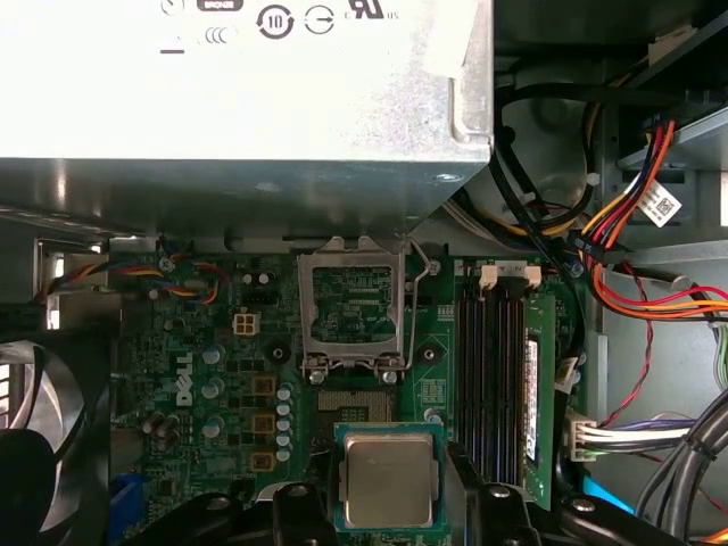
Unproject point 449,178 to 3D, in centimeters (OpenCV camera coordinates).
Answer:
(1.9, -2.2, 9.8)

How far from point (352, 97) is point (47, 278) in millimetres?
169

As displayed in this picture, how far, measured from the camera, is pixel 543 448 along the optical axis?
0.195 m

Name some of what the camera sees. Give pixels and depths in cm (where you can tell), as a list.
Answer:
- small white tag (660, 205): 19.2 cm
- silver power supply (251, 114): 8.3 cm
- cpu (389, 479): 15.0 cm
- green motherboard (206, 342): 22.3 cm
- coloured wires (620, 220)

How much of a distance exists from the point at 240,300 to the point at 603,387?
194 millimetres

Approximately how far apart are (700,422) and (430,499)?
10.9 cm

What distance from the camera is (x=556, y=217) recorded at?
21.7cm

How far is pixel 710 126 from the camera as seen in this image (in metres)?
0.174

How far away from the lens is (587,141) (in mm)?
220

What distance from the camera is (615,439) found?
18.9 cm

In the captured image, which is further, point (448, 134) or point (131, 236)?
point (131, 236)

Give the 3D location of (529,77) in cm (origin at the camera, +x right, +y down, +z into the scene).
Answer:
(8.8, -10.7, 23.8)

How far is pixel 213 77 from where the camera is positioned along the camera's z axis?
0.273 ft

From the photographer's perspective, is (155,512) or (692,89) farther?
(155,512)

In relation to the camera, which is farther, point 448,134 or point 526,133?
point 526,133

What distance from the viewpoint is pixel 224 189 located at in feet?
0.370

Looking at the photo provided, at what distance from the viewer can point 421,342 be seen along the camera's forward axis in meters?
0.226

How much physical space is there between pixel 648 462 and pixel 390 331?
15.4cm
